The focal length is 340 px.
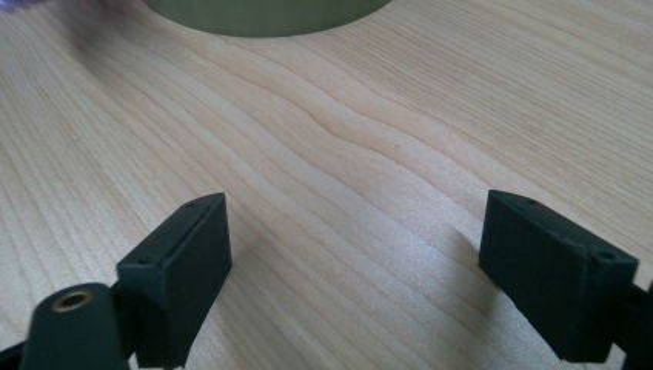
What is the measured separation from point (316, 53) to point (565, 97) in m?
0.10

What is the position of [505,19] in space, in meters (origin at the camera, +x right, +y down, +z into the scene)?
(0.087, -0.080, 0.160)

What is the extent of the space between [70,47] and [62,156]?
0.06m

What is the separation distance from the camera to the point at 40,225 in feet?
0.35

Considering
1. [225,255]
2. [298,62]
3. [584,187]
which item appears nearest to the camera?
[225,255]

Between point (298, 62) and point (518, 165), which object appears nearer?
point (518, 165)

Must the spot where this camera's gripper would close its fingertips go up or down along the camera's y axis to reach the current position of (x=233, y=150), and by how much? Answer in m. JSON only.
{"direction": "up", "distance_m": 0.019}

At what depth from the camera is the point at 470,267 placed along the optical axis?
10.0 centimetres

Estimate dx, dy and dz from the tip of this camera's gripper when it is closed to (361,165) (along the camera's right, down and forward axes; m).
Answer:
(0.004, -0.013, 0.006)

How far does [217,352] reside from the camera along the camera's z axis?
0.292 ft

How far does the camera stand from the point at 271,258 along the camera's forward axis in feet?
0.33

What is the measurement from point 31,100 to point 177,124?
6.3cm

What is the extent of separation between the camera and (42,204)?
0.365 ft

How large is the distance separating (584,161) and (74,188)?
0.589ft

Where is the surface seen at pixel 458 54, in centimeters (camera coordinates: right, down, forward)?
(5.9, -5.8, 14.7)

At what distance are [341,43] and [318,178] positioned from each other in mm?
71

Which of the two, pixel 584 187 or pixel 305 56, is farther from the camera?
pixel 305 56

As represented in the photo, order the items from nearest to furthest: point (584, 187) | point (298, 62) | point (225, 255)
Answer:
point (225, 255)
point (584, 187)
point (298, 62)

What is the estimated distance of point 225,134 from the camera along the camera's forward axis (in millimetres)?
125

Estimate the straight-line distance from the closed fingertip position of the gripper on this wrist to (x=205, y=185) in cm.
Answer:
5.0

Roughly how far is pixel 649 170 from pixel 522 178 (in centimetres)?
4.5

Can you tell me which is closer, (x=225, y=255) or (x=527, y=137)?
(x=225, y=255)

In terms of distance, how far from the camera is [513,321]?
93 mm

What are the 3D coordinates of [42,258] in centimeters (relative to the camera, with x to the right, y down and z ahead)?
(-8.7, 2.2, 10.2)

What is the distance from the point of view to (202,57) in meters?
0.15

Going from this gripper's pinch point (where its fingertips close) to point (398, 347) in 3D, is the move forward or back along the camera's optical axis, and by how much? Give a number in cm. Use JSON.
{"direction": "back", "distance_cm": 2.3}

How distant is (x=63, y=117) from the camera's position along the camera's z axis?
0.13 m
